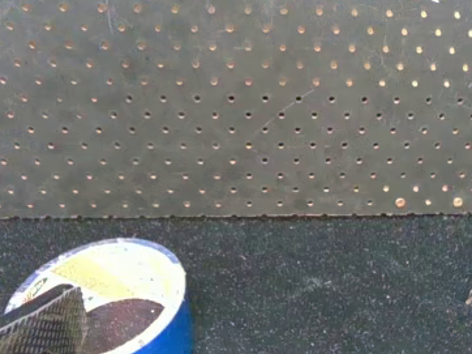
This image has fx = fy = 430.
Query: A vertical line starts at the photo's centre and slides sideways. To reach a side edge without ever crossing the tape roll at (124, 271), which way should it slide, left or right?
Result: right
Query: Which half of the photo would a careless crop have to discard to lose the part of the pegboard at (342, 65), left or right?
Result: right
